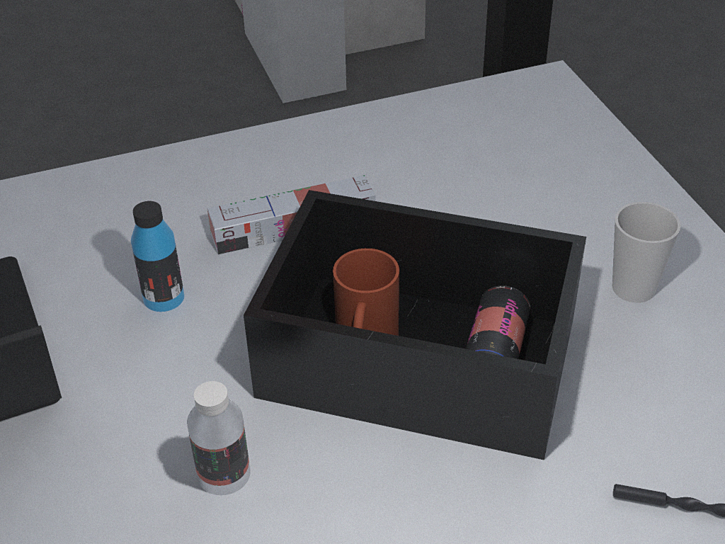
Input: How far should the jaws open to grab the bottle seen at (218, 440)?
Output: 50 millimeters.
